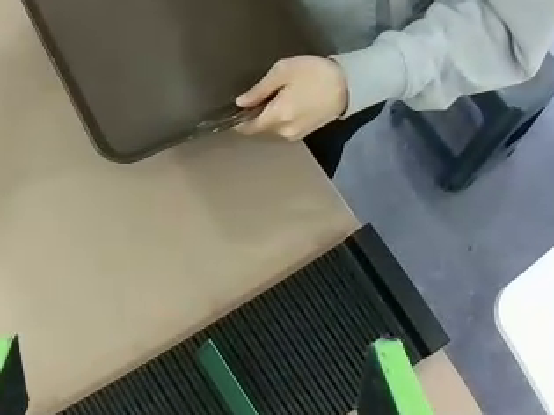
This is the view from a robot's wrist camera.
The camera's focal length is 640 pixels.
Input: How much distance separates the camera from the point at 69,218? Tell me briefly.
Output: Estimated at 30.0 inches.
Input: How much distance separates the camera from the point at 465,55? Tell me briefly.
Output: Estimated at 25.1 inches.
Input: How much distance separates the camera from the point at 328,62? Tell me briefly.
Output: Estimated at 24.6 inches.
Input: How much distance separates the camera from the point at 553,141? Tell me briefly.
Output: Estimated at 78.6 inches.
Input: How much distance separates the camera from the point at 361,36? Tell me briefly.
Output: Estimated at 30.2 inches.
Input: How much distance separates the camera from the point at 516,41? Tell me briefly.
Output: Estimated at 24.9 inches.
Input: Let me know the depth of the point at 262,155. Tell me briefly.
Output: Approximately 32.9 inches.
